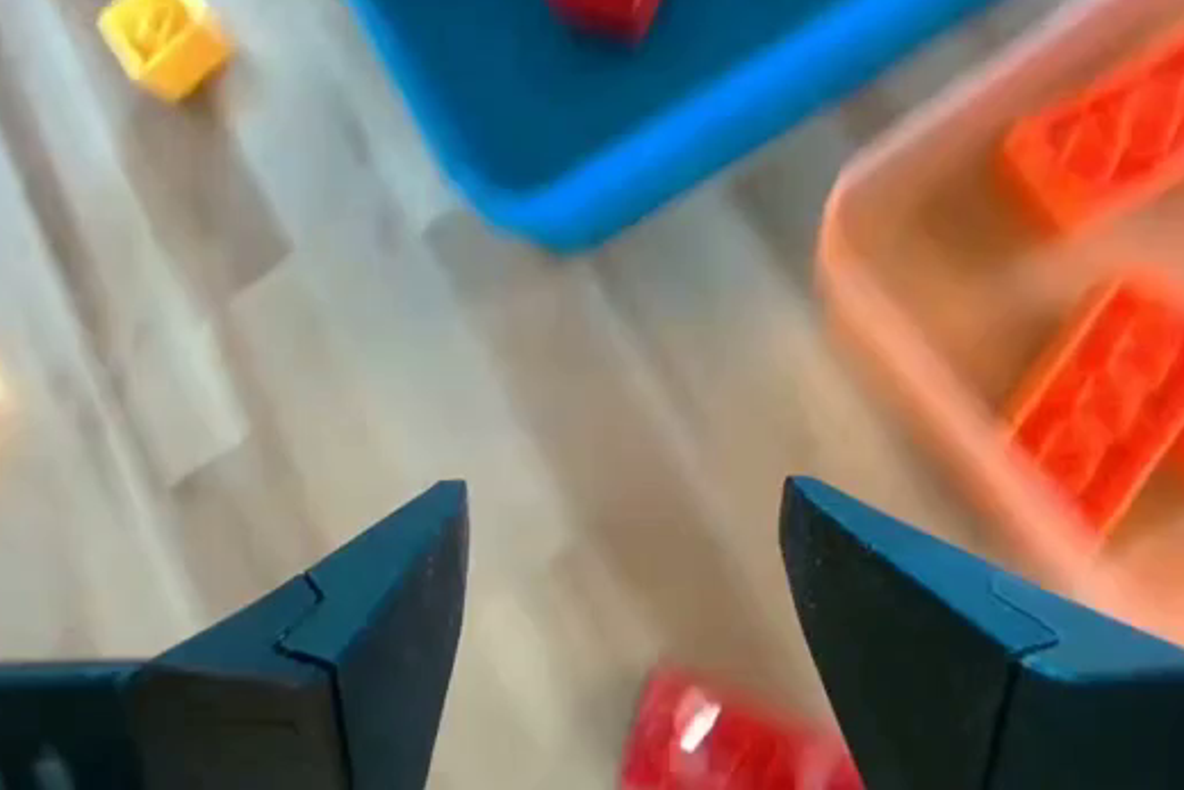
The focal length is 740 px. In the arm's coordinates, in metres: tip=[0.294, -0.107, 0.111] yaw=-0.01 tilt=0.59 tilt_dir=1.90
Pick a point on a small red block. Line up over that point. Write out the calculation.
Small red block: at (1119, 388)
Going straight down, the gripper lands at: (682, 517)
Gap right in the image ≈ 0.115 m
Gap up in the image ≈ 0.033 m
Image right, in the arm's axes = (cos(yaw), sin(yaw)) = (cos(-0.01), sin(-0.01)) = (1.000, -0.010)
Image up, in the arm's axes = (-sin(yaw), cos(yaw)) = (0.010, 1.000)
Move = gap right * image right + gap up * image up = 0.115 * (1.000, -0.010) + 0.033 * (0.010, 1.000) = (0.115, 0.032) m
New position = tip + move = (0.294, -0.107) + (0.115, 0.032) = (0.409, -0.075) m
Distance to move = sqrt(0.115^2 + 0.032^2) = 0.119 m
Lined up already (within 0.02 m)? 0.119 >= 0.02, so no
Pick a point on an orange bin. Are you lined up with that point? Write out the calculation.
Orange bin: at (996, 258)
Going straight down, the gripper lands at: (682, 517)
Gap right in the image ≈ 0.094 m
Gap up in the image ≈ 0.075 m
Image right, in the arm's axes = (cos(yaw), sin(yaw)) = (cos(-0.01), sin(-0.01)) = (1.000, -0.010)
Image up, in the arm's axes = (-sin(yaw), cos(yaw)) = (0.010, 1.000)
Move = gap right * image right + gap up * image up = 0.094 * (1.000, -0.010) + 0.075 * (0.010, 1.000) = (0.095, 0.074) m
New position = tip + move = (0.294, -0.107) + (0.095, 0.074) = (0.389, -0.033) m
Distance to move = sqrt(0.095^2 + 0.074^2) = 0.120 m
Lined up (within 0.02 m)? 0.120 >= 0.02, so no
